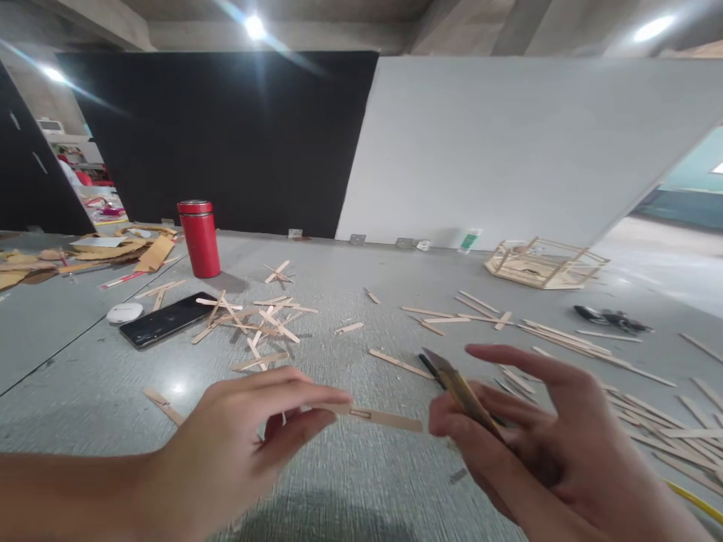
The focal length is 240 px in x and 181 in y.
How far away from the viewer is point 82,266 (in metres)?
0.409

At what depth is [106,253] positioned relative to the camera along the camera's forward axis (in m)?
0.480

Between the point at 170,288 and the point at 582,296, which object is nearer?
the point at 170,288

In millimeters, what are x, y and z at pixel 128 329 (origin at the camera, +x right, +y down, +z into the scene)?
(-368, 130, 305)

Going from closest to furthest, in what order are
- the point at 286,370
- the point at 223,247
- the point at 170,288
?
the point at 286,370
the point at 170,288
the point at 223,247

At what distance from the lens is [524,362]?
16.9 centimetres

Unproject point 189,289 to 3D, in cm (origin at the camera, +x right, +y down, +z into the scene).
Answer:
(-36.0, 5.2, 44.3)

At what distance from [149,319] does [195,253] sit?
0.661 feet

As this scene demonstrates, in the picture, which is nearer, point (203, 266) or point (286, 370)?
point (286, 370)

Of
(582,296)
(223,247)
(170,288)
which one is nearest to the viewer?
(170,288)

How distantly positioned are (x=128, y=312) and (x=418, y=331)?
0.514 metres

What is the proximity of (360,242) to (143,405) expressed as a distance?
788 mm

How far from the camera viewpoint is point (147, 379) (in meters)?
0.253

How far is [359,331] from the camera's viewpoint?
45.2 centimetres

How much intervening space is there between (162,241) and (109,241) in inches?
6.59

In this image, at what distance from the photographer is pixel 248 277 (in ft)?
1.768

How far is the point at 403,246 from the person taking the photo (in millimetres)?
921

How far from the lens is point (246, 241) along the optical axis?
0.741 m

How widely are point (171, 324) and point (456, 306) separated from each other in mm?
568

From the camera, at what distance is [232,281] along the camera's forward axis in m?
0.507

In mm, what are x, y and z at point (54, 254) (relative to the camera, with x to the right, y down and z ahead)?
(-762, -57, 414)

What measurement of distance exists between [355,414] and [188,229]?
47.6 cm

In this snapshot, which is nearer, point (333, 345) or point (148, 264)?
point (333, 345)
